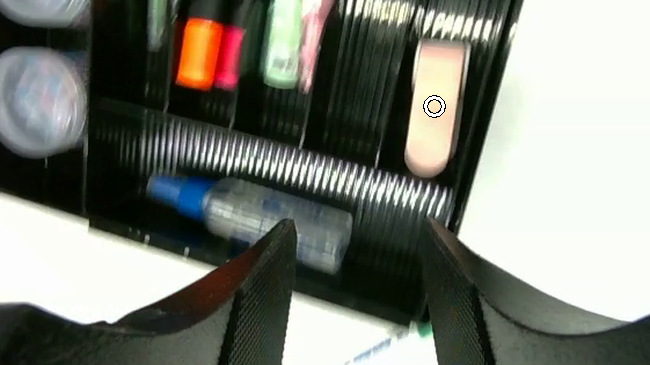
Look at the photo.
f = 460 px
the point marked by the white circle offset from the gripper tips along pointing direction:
83 mm
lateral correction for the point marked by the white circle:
right
